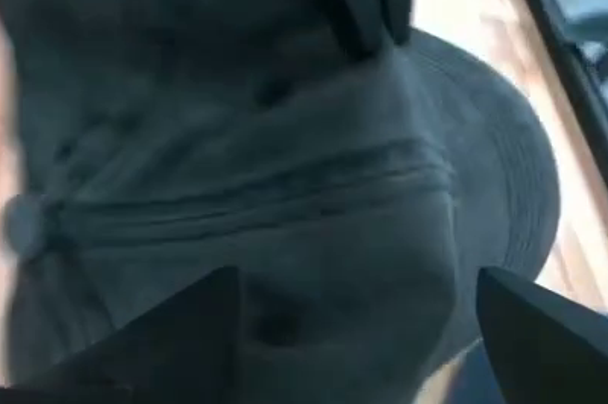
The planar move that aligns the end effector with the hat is 1.9 cm to the left and 2.6 cm up.
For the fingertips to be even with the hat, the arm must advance 0.9 cm.
